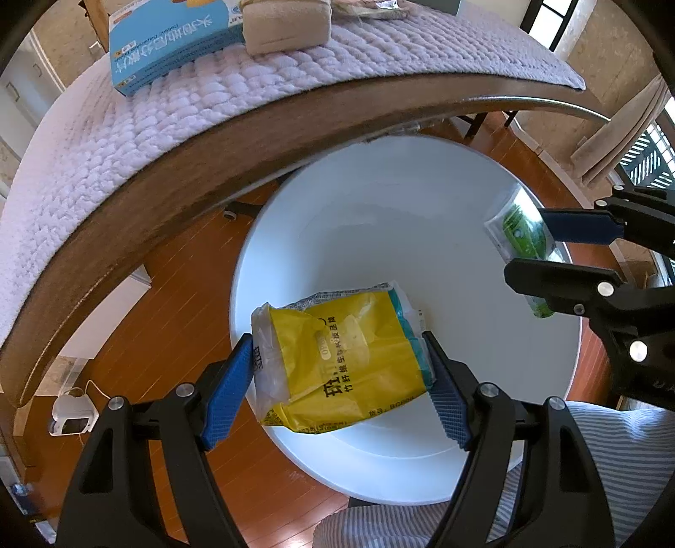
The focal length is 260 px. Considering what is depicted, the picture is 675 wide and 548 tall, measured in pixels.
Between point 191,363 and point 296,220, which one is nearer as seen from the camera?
point 296,220

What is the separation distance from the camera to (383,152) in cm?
17.5

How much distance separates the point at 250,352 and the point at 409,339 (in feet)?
0.20

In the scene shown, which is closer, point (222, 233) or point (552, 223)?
point (552, 223)

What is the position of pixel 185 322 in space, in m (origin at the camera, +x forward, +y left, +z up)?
(0.793, 0.532, -0.168)

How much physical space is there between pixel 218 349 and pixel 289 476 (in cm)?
50.5

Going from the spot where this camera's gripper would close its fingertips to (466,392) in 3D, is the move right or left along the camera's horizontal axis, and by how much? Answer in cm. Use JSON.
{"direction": "right", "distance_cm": 4.1}

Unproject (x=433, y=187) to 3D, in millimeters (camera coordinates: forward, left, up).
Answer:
(196, -80, 72)

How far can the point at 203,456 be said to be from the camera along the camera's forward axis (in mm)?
47

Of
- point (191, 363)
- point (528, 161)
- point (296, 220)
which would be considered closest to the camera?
point (296, 220)

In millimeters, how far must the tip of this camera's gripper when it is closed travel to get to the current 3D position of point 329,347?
46

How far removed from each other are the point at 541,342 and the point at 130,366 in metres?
1.19

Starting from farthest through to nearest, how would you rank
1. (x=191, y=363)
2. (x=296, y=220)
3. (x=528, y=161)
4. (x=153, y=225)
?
1. (x=528, y=161)
2. (x=191, y=363)
3. (x=296, y=220)
4. (x=153, y=225)

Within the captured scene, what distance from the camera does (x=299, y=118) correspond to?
8.4 centimetres

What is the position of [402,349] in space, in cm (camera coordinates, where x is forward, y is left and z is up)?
(8.6, -2.3, -2.6)

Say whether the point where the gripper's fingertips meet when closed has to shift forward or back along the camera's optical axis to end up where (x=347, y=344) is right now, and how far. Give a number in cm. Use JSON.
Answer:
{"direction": "back", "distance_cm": 4.4}

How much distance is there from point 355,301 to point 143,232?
8.2cm

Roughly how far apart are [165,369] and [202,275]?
1.249 ft

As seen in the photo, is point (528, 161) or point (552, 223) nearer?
point (552, 223)

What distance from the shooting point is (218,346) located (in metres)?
0.78

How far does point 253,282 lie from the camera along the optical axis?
0.15 m

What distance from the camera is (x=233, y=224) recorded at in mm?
915

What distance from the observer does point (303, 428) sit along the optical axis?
0.257 feet

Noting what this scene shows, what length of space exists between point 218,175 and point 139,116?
7.3 cm

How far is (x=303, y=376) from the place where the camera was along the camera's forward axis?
0.08m

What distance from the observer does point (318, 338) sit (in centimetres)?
8.7

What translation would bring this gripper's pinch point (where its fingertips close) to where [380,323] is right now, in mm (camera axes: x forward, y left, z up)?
(-40, -16, 17)
